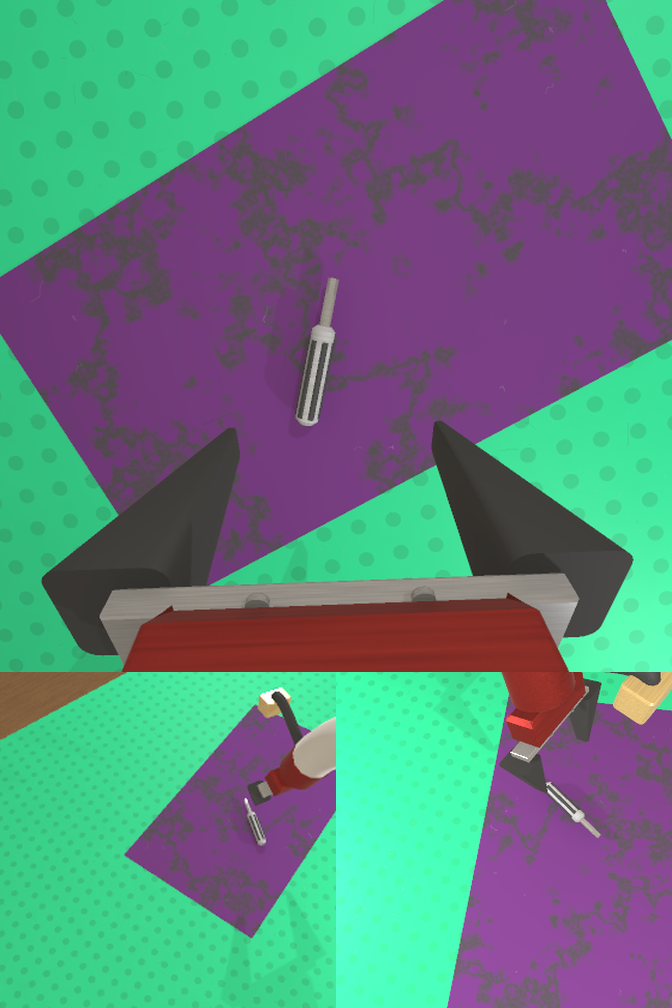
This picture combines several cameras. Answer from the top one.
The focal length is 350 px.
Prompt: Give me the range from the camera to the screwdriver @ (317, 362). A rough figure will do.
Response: Estimated at 23 centimetres.

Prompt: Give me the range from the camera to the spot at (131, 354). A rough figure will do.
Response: Estimated at 25 centimetres.

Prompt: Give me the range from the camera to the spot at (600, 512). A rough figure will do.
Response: Estimated at 25 centimetres.

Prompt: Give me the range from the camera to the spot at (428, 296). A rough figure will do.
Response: Estimated at 24 centimetres.

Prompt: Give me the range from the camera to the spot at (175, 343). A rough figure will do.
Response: Estimated at 24 centimetres.

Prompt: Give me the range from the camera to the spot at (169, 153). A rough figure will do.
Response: Estimated at 23 centimetres.

